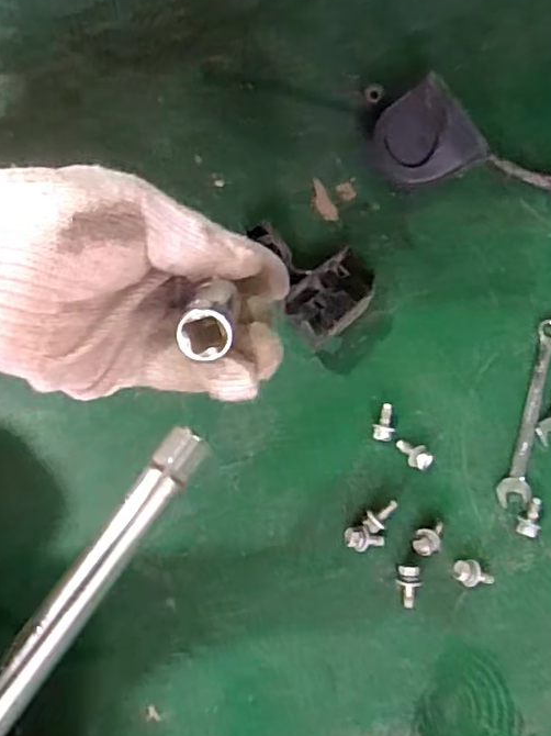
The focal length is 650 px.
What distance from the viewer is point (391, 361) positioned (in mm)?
527

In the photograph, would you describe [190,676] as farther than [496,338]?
No

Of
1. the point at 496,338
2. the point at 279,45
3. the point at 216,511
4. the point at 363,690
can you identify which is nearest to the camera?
the point at 363,690

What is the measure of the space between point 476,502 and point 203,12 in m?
0.591

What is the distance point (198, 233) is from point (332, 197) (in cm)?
35.6

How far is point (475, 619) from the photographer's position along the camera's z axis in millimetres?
441

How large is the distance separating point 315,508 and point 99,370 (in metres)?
0.255

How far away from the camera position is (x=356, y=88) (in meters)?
0.658

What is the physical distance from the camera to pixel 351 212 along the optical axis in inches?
23.37

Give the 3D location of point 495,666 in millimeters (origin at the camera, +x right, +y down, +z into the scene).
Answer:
(144, 195, 429)

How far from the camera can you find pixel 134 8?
716mm

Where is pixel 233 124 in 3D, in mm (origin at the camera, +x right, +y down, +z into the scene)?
(-42, -243, 647)

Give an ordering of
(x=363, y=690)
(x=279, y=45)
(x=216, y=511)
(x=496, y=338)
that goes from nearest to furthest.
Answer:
1. (x=363, y=690)
2. (x=216, y=511)
3. (x=496, y=338)
4. (x=279, y=45)

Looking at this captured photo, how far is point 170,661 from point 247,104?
513 millimetres

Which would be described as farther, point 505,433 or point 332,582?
point 505,433

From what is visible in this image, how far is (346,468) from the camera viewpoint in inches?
19.18

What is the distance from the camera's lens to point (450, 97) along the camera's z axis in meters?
0.546

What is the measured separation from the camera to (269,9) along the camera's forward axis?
718 millimetres

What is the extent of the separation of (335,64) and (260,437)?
1.367 ft

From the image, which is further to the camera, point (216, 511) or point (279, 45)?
point (279, 45)

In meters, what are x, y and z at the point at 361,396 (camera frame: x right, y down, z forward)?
(0.068, 0.022, 0.512)

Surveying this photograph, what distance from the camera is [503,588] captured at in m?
0.450

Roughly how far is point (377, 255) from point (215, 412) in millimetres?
204
